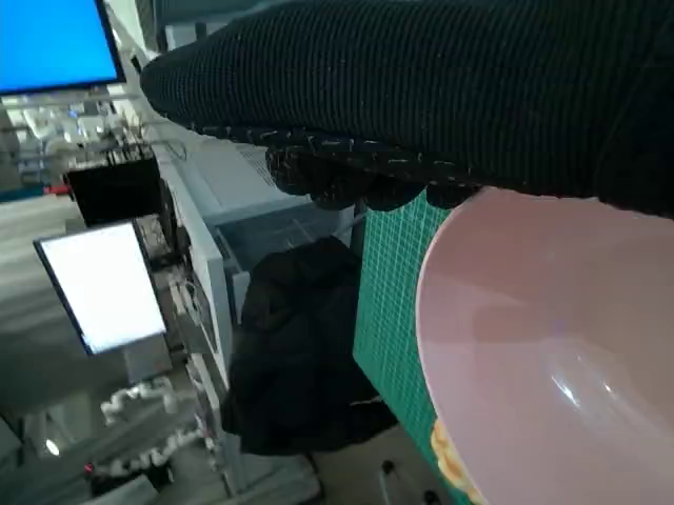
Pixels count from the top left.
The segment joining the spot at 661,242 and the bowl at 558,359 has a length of 6.8 cm.
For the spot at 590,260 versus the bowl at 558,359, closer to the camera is the spot at 590,260.
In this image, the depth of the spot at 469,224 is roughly 15.9 cm.
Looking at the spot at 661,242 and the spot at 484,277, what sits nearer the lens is the spot at 661,242.
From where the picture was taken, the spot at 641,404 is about 16.4 cm away.
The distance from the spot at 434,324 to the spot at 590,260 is 7.0 cm.
